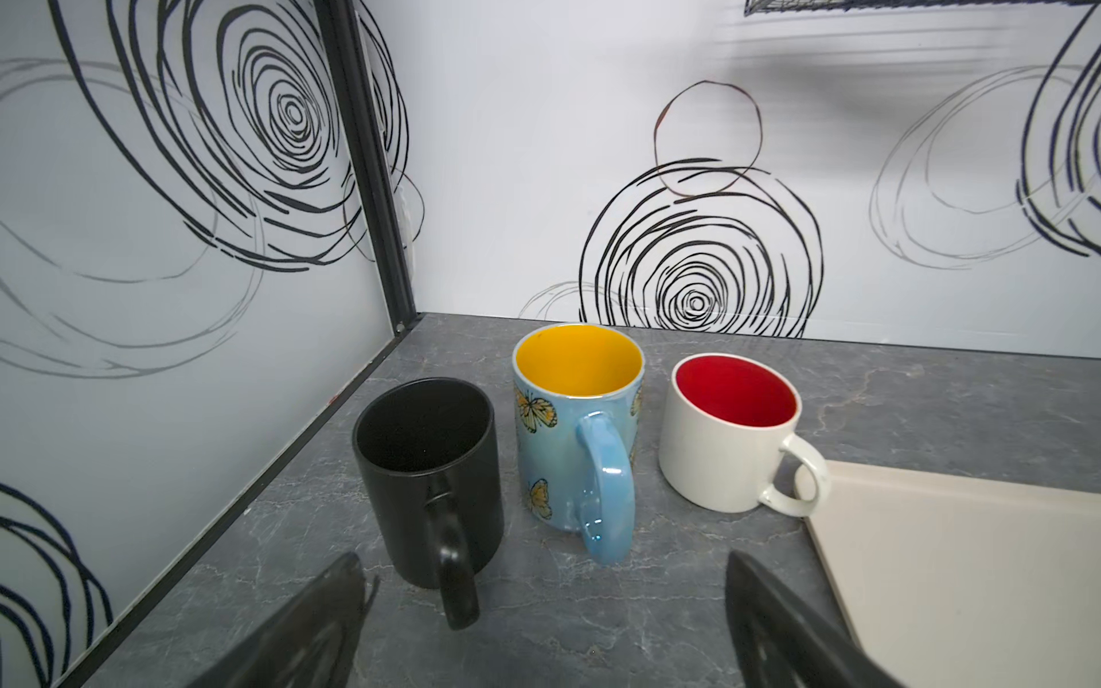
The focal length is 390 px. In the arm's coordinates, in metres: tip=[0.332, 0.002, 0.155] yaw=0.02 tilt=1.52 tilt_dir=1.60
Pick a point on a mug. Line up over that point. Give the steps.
Mug: at (731, 402)
Where the gripper would land: below the image
Offset right in the image ≈ 0.148 m
Offset up in the image ≈ 0.190 m
Image right, in the arm's axes = (cos(yaw), sin(yaw)) = (cos(0.02), sin(0.02)) = (1.000, 0.020)
Image up, in the arm's axes = (-sin(yaw), cos(yaw)) = (-0.020, 1.000)
Move = offset right × image right + offset up × image up = 0.148 × (1.000, 0.020) + 0.190 × (-0.020, 1.000) = (0.144, 0.193) m
Goal = tip + move = (0.332, 0.002) + (0.144, 0.193) = (0.476, 0.195) m
Length of the move = √(0.144² + 0.193²) = 0.241 m
Already lined up (within 0.02 m)? 0.241 ≥ 0.02, so no
